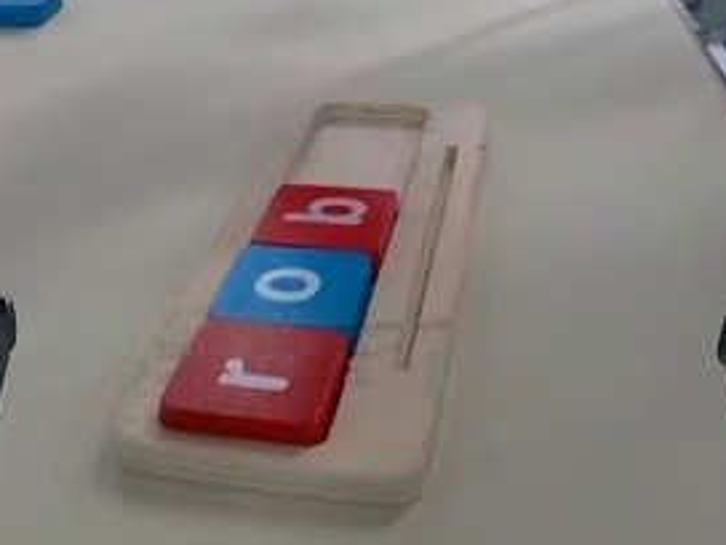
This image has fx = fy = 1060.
closer one (point (249, 169), point (665, 279)): Point (665, 279)
closer one (point (350, 532), point (495, 383)): Point (350, 532)
closer one (point (367, 284), point (383, 191)): Point (367, 284)
sensor-to-point (353, 273) distance: 226 mm
point (665, 279) to point (350, 532) dist: 112 mm
